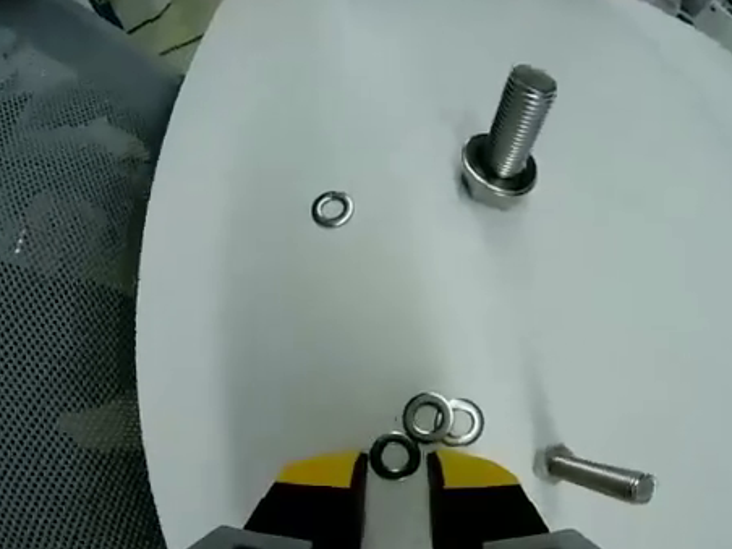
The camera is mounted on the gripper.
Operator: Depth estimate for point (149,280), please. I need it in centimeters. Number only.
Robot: 15.3
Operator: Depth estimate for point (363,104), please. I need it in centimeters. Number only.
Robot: 18.5
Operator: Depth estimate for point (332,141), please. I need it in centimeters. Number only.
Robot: 17.5
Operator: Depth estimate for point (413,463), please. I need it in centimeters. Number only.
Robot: 11.6
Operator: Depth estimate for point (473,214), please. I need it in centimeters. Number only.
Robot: 15.3
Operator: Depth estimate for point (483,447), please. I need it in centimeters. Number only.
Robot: 11.6
